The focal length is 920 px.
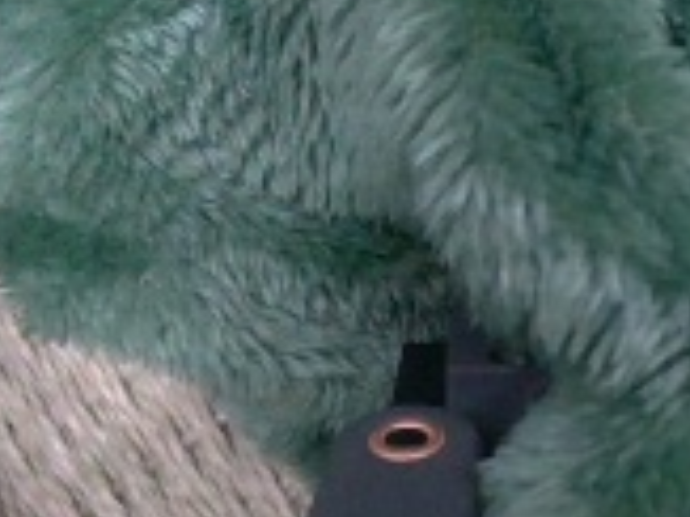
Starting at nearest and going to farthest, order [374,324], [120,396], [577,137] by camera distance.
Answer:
[577,137] → [374,324] → [120,396]

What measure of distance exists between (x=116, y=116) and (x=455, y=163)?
0.123ft

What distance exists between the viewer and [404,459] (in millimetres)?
75

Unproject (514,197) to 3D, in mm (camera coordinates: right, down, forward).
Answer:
(14, -5, 76)

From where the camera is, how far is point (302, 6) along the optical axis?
0.289ft

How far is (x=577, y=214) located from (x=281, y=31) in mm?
35

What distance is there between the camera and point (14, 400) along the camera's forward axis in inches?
10.45

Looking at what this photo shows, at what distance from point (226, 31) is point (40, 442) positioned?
195 mm

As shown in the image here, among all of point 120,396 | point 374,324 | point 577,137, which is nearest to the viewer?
point 577,137

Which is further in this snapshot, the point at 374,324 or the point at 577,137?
the point at 374,324

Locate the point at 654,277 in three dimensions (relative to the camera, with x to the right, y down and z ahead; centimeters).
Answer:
(2.4, 0.2, 6.9)

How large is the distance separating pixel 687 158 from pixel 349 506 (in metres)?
0.037

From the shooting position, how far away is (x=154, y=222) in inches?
3.97

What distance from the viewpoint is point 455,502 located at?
2.74 inches

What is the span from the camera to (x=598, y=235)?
0.234 feet

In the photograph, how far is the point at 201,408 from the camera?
0.822 ft

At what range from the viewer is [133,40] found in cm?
9.5

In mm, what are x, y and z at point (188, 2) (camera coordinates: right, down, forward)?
(-15, -25, 94)

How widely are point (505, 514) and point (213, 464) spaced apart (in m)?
0.187

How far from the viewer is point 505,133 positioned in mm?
76

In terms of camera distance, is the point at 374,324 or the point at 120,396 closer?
the point at 374,324

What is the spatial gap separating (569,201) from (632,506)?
0.024m
